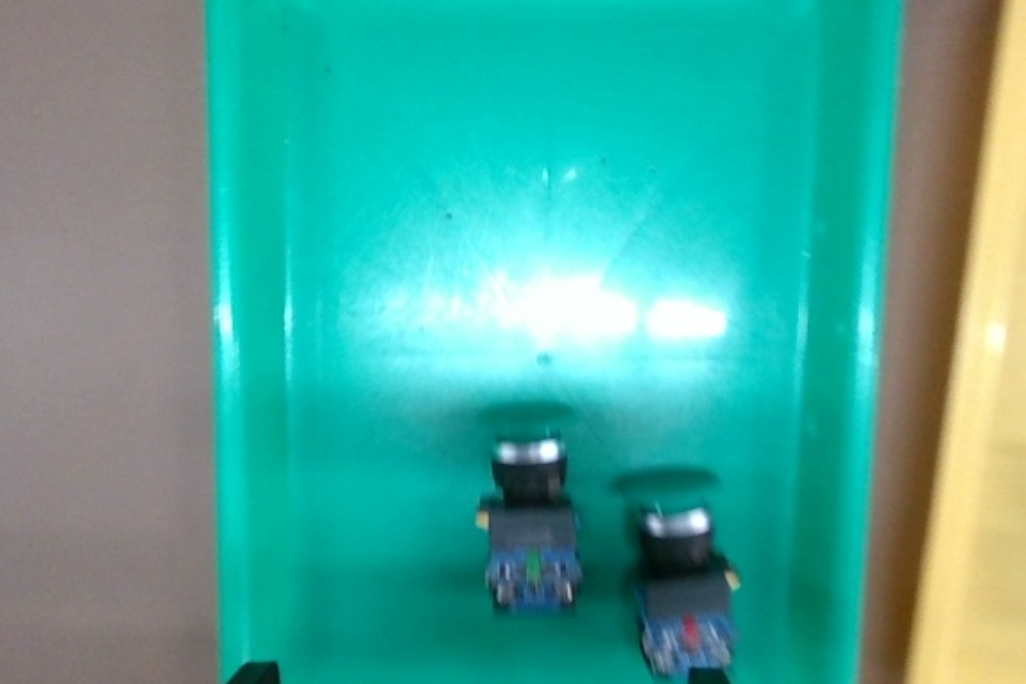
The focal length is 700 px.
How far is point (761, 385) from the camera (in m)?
0.285
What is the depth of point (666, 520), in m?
0.266
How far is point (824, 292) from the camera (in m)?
0.273
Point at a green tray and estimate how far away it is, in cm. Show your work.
Position in the image: (593, 219)
Endpoints: (217, 390), (872, 390)
Span in the image = 872 - 217 = 655 px
Actual span: about 24.8 cm
Distance from the camera = focal length * actual span / span in the image = 700 * 24.8 / 655 = 26.5 cm
